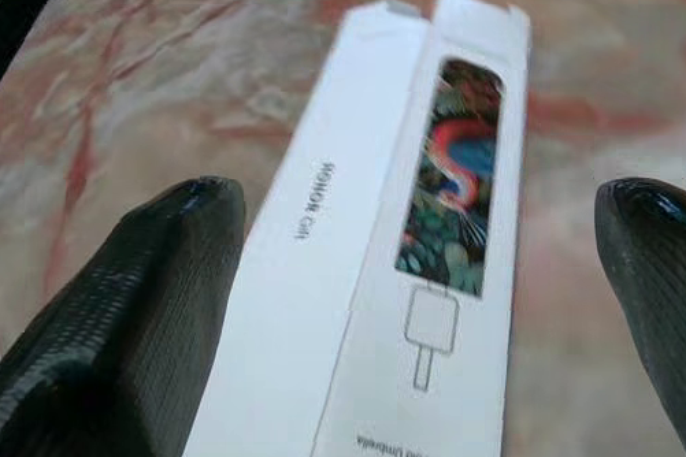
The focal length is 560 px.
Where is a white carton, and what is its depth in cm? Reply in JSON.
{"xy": [362, 361], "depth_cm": 18.0}
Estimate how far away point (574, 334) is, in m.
0.195
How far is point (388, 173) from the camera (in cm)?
23.5
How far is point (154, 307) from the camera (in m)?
0.065
